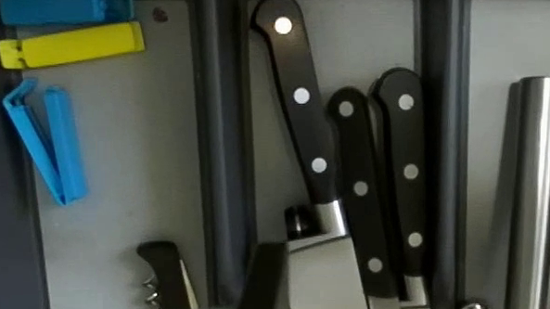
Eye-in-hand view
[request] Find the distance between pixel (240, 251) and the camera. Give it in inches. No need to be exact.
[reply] 13 in.
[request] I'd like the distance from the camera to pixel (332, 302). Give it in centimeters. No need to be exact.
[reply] 34 cm.
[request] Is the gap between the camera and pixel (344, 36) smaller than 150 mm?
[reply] No.
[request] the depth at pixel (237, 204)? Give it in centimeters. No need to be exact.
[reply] 34 cm.
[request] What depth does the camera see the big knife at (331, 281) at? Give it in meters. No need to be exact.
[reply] 0.33 m.
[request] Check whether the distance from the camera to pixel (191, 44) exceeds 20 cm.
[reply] Yes.
